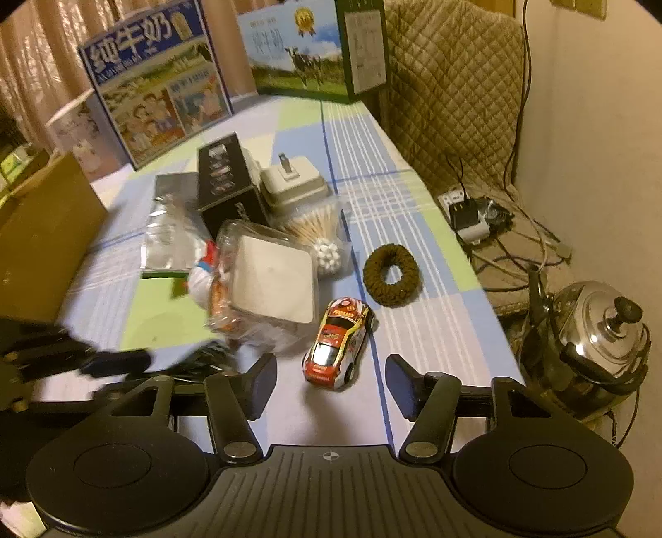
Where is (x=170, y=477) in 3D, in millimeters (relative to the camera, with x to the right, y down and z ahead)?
(-30, 36, 44)

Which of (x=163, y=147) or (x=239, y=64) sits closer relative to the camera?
(x=163, y=147)

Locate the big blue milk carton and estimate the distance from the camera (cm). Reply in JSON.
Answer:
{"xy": [159, 83], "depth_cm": 39.1}

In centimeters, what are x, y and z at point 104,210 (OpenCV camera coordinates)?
(-35.7, -11.9, 38.3)

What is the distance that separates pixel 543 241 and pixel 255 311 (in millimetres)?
738

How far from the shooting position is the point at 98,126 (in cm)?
40.6

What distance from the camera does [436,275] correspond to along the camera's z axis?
9.18 inches

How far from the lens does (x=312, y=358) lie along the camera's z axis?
0.187 meters

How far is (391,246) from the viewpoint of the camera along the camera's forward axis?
236 millimetres

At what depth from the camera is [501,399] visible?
0.235ft

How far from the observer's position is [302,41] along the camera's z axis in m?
0.408

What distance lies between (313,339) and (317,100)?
0.472 m

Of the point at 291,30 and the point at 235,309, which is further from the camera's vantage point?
the point at 291,30

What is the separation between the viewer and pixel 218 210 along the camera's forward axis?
208 millimetres

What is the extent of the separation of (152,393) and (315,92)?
22.08 inches

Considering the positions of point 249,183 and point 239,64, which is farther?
point 239,64

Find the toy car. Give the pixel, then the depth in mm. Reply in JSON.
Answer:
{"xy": [339, 344], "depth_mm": 187}

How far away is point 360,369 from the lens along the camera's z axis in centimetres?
19.7

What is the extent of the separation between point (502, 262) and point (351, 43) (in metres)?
0.534
